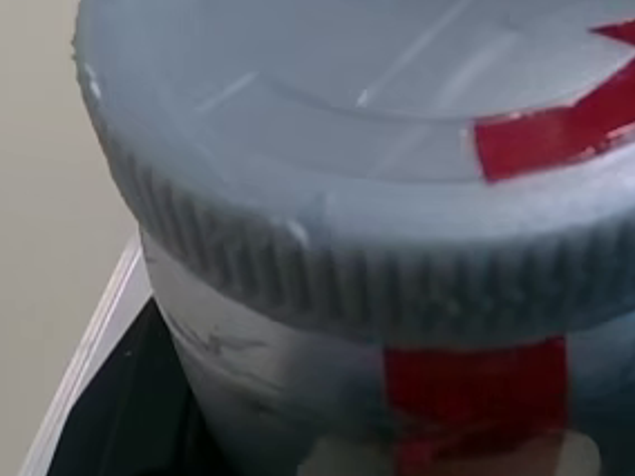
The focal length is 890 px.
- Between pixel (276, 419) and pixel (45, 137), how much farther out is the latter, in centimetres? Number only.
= 27.5
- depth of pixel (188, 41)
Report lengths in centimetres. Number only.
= 6.3
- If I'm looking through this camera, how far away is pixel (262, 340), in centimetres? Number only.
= 6.5
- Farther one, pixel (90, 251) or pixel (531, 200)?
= pixel (90, 251)
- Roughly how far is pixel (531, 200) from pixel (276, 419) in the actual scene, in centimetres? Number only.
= 3.1
